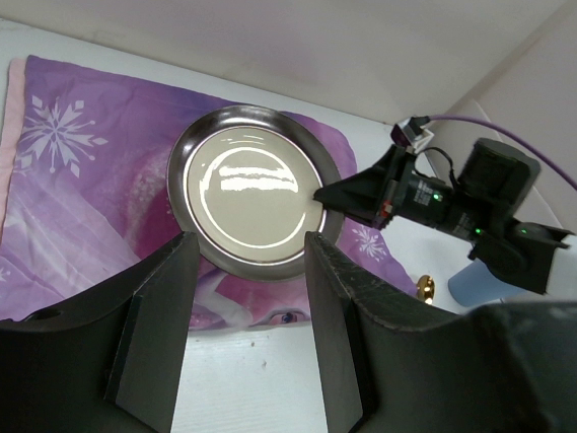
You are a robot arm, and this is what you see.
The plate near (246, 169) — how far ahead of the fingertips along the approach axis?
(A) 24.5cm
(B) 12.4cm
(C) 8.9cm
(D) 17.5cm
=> A
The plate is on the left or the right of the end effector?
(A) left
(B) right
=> A
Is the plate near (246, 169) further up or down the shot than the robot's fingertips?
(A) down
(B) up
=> B
